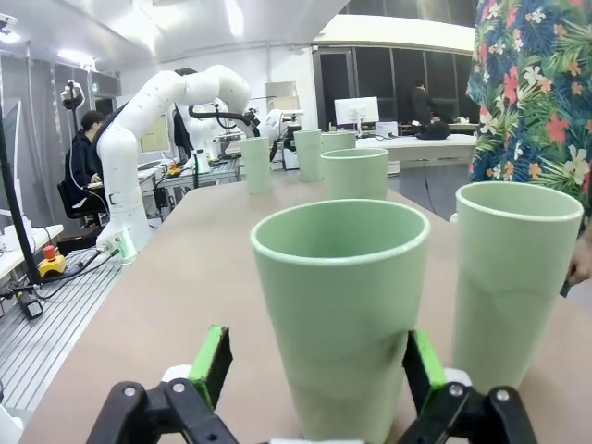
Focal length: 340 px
Input: I need to know which is nearer the camera, point (165, 118) or point (487, 295).
A: point (487, 295)
B: point (165, 118)
Output: A
Input: Estimate how far from the lens point (90, 138) is.
A: 2.65m
B: 4.69m
Output: A
Input: From where this photo was taken, how far away is point (298, 32)?
A: 2.74m
B: 5.12m
Output: B
Input: Depth estimate for point (84, 415), please.
A: 0.13m
B: 0.42m
C: 0.23m
D: 0.76m
Output: C
Input: Which lies at the greater depth: point (371, 117) or point (12, 207)?
A: point (12, 207)
B: point (371, 117)
Output: B
Input: Give an estimate of the distance between point (371, 117) and point (84, 415).
A: 5.53m
B: 9.44m
C: 3.23m
D: 16.14m
Output: A
Input: Distance, point (12, 207) to point (298, 32)?
A: 3.48m
B: 2.10m
C: 5.75m
D: 9.51m
Output: C
